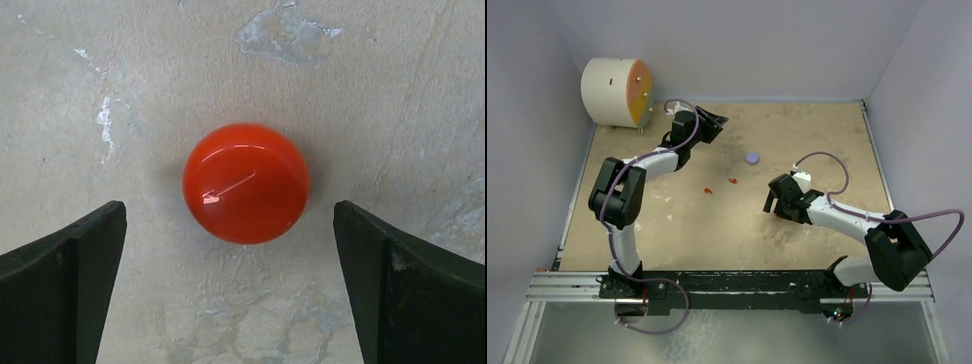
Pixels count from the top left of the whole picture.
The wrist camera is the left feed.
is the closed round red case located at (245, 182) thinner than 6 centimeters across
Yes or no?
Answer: Yes
